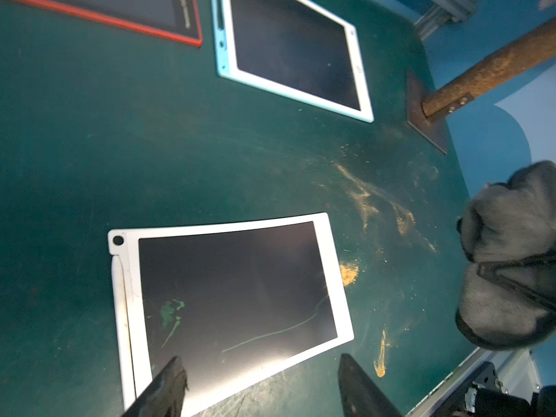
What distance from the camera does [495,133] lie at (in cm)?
55.8

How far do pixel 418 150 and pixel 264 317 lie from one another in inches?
17.36

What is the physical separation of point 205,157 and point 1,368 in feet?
0.704

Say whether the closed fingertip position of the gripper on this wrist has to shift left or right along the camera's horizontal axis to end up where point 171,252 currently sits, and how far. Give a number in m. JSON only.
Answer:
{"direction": "left", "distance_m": 0.092}

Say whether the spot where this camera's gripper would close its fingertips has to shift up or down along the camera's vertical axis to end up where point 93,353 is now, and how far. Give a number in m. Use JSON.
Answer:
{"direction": "down", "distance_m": 0.045}

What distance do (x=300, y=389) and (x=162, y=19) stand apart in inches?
15.87

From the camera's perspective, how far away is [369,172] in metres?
0.391

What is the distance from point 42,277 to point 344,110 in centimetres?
40.9

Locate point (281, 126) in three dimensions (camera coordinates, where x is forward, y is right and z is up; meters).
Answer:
(0.316, 0.003, 0.099)

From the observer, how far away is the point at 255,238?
255mm

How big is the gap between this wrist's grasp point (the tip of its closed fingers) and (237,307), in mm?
143

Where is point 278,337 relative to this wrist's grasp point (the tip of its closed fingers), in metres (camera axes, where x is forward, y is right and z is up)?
(0.148, 0.006, -0.071)

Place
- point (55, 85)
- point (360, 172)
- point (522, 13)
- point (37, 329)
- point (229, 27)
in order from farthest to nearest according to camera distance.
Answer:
point (522, 13)
point (360, 172)
point (229, 27)
point (55, 85)
point (37, 329)

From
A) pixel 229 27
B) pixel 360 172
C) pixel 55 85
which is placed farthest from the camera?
pixel 360 172

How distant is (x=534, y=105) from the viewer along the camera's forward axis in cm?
51.5

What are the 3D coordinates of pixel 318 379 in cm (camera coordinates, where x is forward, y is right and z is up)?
(25.2, 4.5, -17.9)

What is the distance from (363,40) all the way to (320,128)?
0.804ft

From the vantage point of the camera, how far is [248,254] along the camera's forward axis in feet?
0.806

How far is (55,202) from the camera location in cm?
17.2

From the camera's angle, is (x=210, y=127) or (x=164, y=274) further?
(x=210, y=127)

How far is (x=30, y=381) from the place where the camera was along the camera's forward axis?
0.139 m

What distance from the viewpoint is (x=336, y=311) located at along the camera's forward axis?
287 millimetres

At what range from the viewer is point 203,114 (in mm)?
260

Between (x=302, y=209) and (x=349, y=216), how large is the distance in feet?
0.273

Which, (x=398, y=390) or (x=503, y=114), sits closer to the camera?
(x=398, y=390)

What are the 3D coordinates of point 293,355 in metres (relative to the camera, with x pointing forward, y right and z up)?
(0.243, 0.016, -0.149)

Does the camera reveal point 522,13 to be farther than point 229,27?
Yes
